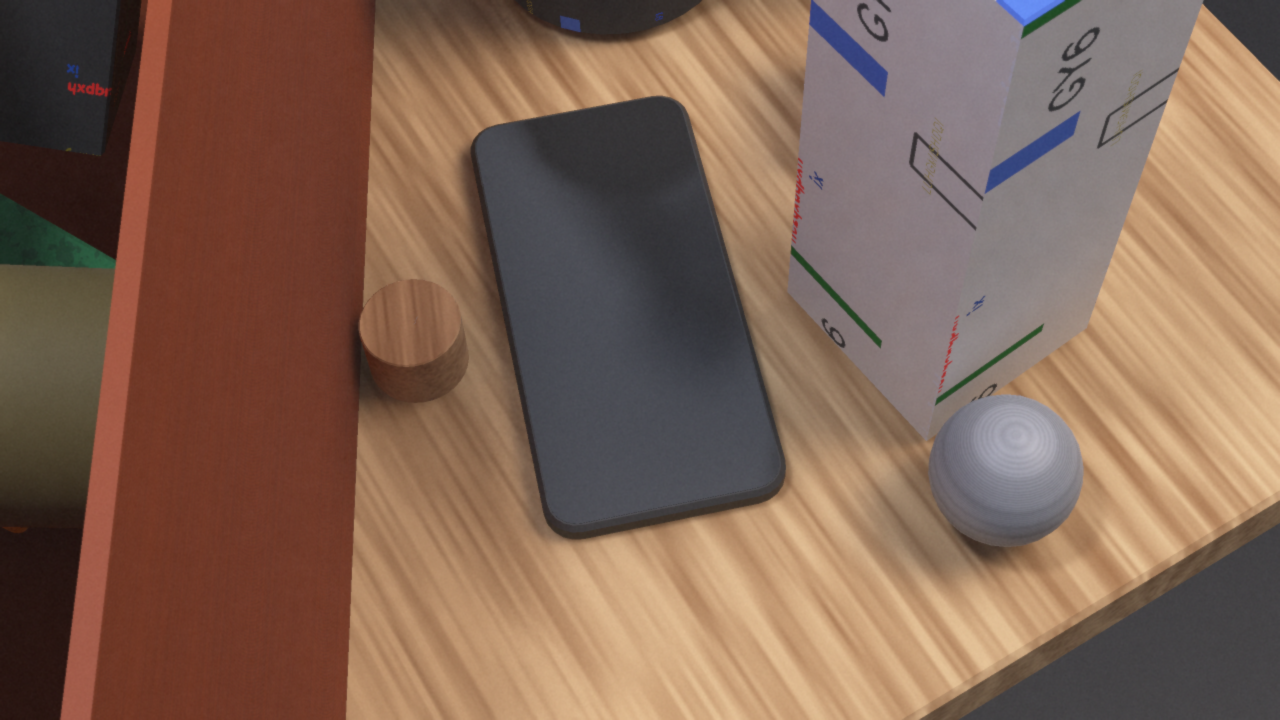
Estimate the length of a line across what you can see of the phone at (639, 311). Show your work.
Actual size ≈ 7.1 cm
Opposite edges: (508, 338), (737, 291)
Apparent size = √((737 − 508)² + (338 − 291)²) = 234 px
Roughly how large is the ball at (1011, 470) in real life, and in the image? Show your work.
Actual size ≈ 4.2 cm
Opposite edges: (928, 470), (1082, 470)
Apparent size = 1082 − 928 = 154 px
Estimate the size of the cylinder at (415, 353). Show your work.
Actual size ≈ 3.7 cm
Opposite edges: (400, 281), (426, 401)
Apparent size = √((426 − 400)² + (401 − 281)²) = 123 px
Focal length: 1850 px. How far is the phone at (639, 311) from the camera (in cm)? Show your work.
Depth = focal length × actual size / apparent size = 1850 × 7.1 / 234 = 56.1 cm
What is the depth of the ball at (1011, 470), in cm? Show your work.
Depth = focal length × actual size / apparent size = 1850 × 4.2 / 154 = 50.5 cm
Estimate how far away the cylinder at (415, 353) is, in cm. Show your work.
Depth = focal length × actual size / apparent size = 1850 × 3.7 / 123 = 55.7 cm
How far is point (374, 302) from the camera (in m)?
0.551
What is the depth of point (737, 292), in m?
0.569
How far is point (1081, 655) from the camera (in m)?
1.280
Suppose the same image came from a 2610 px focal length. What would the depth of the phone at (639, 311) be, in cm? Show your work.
Depth = focal length × actual size / apparent size = 2610 × 7.1 / 234 = 79.2 cm
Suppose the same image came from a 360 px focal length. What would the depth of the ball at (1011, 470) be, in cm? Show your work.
Depth = focal length × actual size / apparent size = 360 × 4.2 / 154 = 9.8 cm
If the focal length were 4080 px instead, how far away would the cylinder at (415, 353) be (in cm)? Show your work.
Depth = focal length × actual size / apparent size = 4080 × 3.7 / 123 = 122.7 cm
